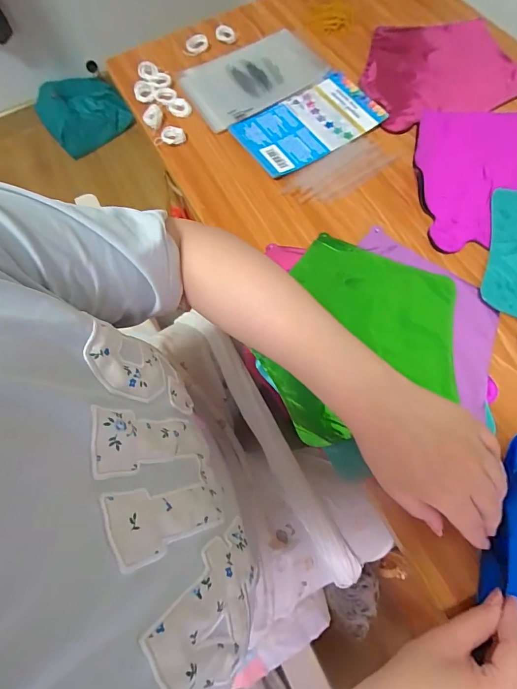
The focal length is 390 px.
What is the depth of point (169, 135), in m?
0.545
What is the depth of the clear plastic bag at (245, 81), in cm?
58.2
